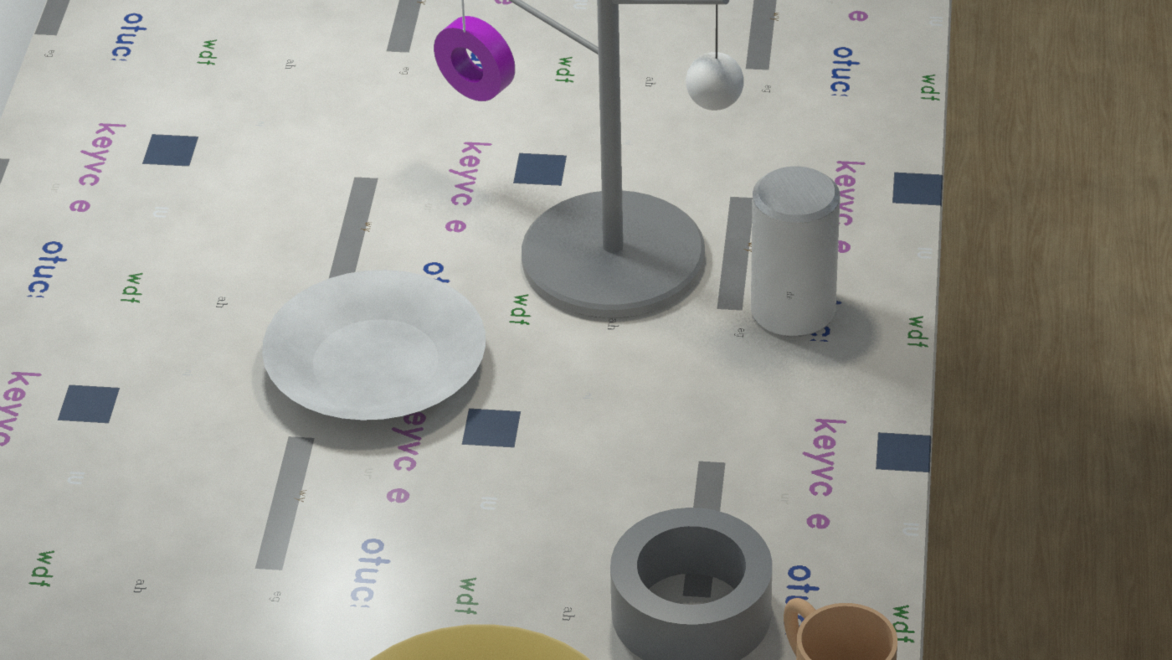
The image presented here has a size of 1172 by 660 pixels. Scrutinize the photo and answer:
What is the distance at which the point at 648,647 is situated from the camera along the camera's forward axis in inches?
89.93

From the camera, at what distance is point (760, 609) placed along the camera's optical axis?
2.283 metres

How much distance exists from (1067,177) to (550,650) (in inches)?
78.59

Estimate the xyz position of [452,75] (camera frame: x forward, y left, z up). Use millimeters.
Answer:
(2604, 105, 201)

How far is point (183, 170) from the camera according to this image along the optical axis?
106.78 inches

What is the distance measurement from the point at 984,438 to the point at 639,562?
5.018ft

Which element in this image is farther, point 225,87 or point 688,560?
point 225,87

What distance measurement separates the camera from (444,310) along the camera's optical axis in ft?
8.376

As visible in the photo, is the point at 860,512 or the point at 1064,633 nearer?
the point at 860,512

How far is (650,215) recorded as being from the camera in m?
2.634

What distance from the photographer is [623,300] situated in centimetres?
255.9

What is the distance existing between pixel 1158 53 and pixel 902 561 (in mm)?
2090

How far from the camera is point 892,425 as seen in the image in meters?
2.467

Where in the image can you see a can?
[794,250]

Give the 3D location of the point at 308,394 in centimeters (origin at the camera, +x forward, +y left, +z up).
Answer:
(248.8, 20.9, -4.8)

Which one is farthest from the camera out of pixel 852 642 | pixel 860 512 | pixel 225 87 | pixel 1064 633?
pixel 1064 633

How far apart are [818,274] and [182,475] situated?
0.502m

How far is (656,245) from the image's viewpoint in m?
2.606
